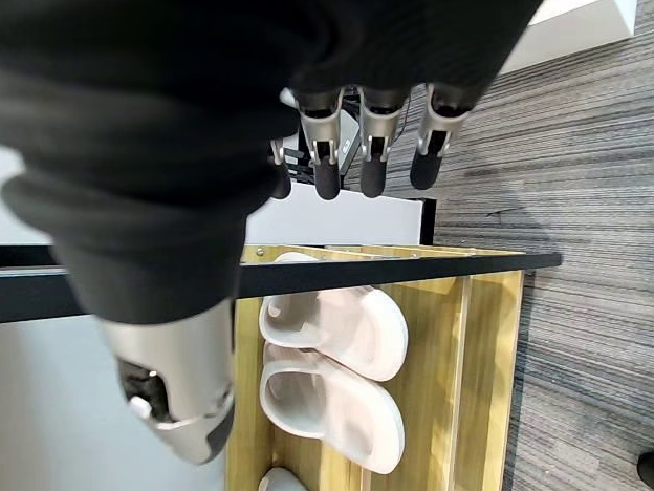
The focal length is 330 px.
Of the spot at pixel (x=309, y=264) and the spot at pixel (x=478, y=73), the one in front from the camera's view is the spot at pixel (x=478, y=73).
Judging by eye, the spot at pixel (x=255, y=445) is 46.5 cm from the camera.
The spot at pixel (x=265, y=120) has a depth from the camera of 5.7 cm.
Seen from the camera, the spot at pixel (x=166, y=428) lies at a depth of 6.3 cm.
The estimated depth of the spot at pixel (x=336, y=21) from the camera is 5.8 cm.
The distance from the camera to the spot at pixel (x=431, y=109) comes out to 14.0 cm.
